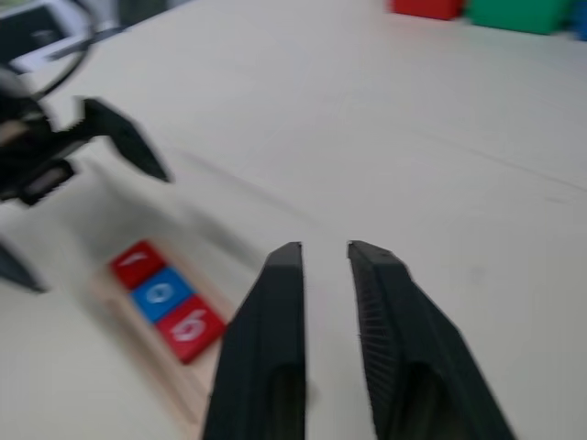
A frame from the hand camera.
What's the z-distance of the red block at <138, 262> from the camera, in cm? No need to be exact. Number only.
25
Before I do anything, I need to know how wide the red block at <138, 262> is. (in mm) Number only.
30
